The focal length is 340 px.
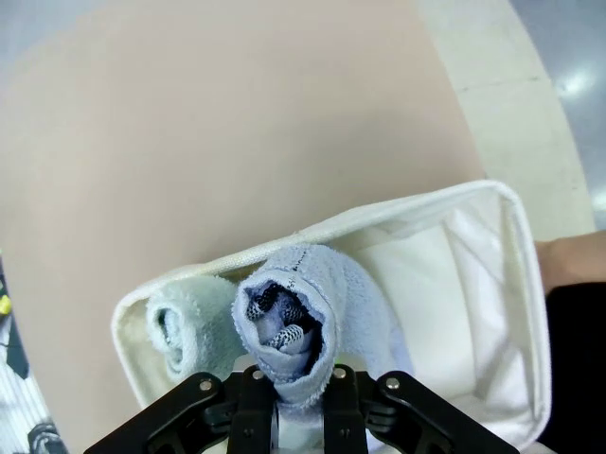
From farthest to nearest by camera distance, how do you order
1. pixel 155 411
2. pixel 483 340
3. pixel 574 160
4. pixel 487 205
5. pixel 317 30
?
pixel 574 160 → pixel 317 30 → pixel 483 340 → pixel 487 205 → pixel 155 411

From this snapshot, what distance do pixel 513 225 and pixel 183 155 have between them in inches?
11.83

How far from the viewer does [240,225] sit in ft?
1.058

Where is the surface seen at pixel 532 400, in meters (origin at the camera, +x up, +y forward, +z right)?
(-0.139, 0.218, 0.191)

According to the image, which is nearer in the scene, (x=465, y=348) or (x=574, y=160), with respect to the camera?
(x=465, y=348)

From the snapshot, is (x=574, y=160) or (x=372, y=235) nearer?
(x=372, y=235)

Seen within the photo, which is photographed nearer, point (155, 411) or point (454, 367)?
point (155, 411)

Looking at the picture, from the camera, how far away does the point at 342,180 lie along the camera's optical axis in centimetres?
32.0

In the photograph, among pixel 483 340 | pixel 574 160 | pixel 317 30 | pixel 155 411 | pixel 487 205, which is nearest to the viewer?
pixel 155 411

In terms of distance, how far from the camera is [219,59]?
1.071 feet

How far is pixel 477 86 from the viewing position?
117.6 centimetres

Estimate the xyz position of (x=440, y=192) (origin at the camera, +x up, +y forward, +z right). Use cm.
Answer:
(2.5, 19.8, 8.4)

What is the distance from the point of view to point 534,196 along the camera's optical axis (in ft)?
3.845

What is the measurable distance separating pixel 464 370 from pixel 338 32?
0.377 metres

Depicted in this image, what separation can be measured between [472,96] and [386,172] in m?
1.151

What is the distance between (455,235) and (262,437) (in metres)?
0.254

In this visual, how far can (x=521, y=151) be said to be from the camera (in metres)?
1.173

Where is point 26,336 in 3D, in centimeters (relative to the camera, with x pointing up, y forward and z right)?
(-13.5, 33.2, -36.4)

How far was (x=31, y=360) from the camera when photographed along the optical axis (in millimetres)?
331

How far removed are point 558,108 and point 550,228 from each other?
1.836ft

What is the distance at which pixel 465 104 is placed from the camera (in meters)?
1.175

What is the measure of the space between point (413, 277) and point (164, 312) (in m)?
0.242

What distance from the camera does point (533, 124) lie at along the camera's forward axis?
1175 mm
